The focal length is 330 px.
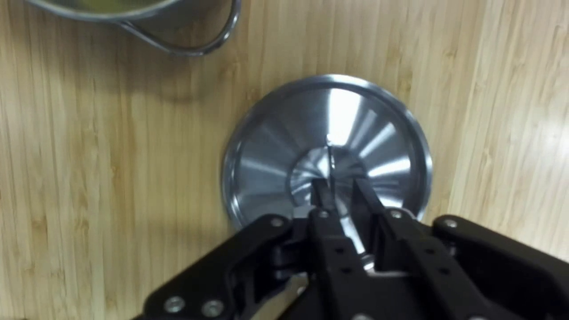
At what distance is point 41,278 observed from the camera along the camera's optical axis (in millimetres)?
197

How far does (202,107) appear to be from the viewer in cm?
17.8

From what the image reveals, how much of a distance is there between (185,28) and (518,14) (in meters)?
0.18

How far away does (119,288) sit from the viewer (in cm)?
20.0

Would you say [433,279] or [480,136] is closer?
[433,279]

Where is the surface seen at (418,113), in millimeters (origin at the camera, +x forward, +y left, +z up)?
(186, -77, 28)

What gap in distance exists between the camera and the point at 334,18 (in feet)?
0.56

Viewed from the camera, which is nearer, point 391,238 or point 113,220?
point 391,238

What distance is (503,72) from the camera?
0.18m

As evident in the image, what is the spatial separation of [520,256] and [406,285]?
0.132ft

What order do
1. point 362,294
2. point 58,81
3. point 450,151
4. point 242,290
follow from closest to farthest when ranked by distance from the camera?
point 362,294 → point 242,290 → point 58,81 → point 450,151

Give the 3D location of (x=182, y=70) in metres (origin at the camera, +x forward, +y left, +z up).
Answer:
(0.174, 0.055, 0.049)

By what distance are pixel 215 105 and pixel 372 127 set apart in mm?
87

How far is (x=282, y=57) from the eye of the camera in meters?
0.17

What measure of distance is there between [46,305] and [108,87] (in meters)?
0.14

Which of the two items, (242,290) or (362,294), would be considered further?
(242,290)

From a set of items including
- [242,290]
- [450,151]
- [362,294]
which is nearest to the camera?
[362,294]

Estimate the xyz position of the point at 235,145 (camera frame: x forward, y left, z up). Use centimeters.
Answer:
(18.0, 2.7, 0.9)

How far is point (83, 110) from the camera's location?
0.18 metres

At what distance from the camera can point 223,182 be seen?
0.607 feet

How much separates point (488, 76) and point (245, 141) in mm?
141

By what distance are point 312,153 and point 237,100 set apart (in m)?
0.05

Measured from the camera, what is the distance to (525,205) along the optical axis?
0.669ft
